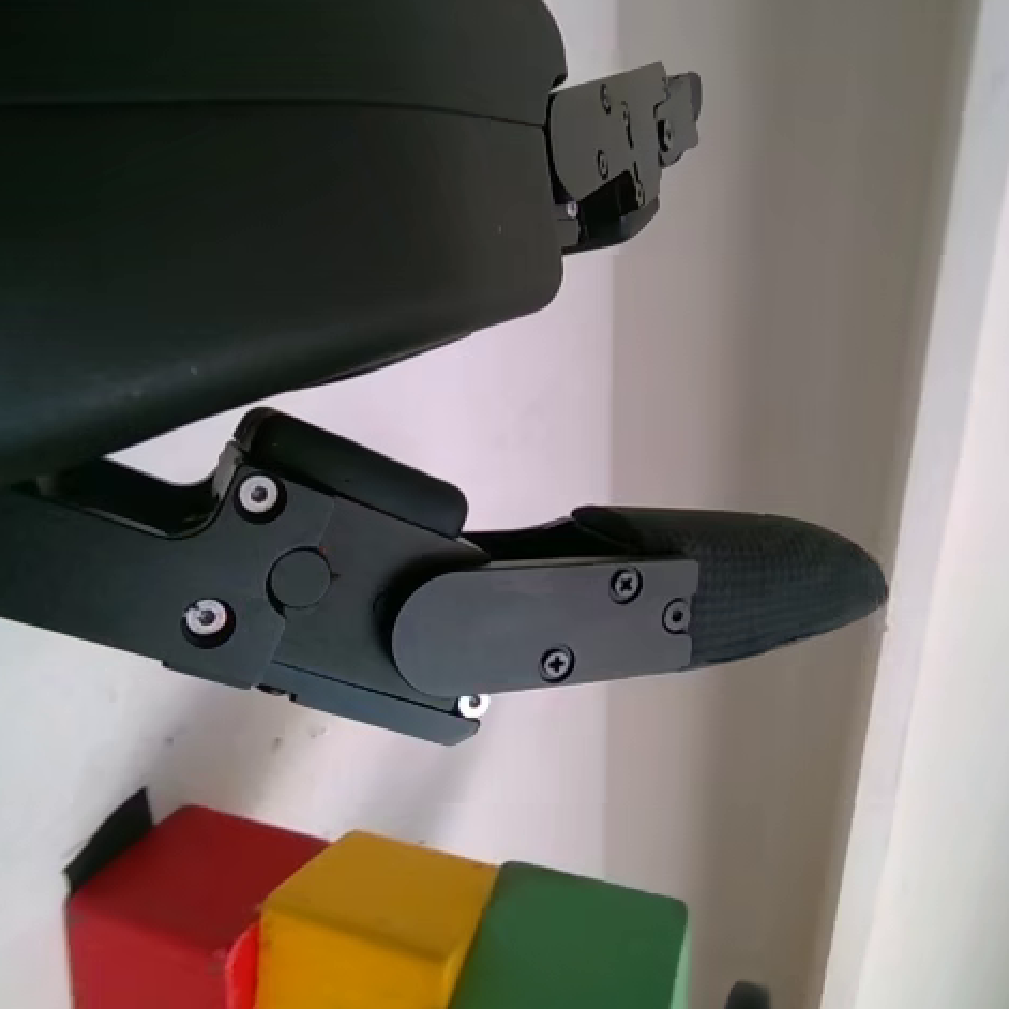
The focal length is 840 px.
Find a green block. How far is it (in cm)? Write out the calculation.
Position in the image: (564, 943)
Endpoints: (476, 936), (686, 936)
Apparent span = 686 - 476 = 210 px
True span: about 4.7 cm
Distance from the camera = focal length * true span / apparent span = 840 * 4.7 / 210 = 18.8 cm
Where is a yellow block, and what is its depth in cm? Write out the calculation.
Position in the image: (369, 928)
Endpoints: (262, 921), (478, 921)
Apparent span = 478 - 262 = 216 px
True span: about 5.0 cm
Distance from the camera = focal length * true span / apparent span = 840 * 5.0 / 216 = 19.4 cm
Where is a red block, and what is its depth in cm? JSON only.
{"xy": [163, 922], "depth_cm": 19.1}
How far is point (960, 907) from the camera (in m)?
0.69
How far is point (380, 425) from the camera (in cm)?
30.8
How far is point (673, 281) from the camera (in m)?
0.53
